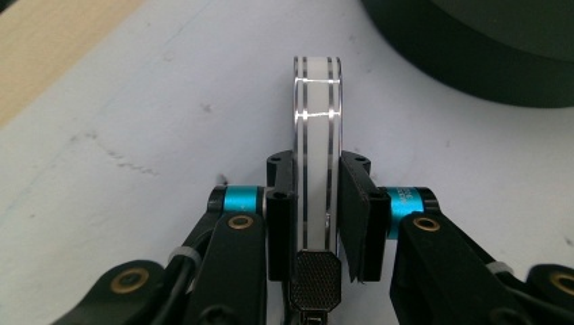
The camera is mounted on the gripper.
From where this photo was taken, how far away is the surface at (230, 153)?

It's about 4.6 inches away.

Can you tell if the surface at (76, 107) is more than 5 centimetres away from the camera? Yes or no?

yes

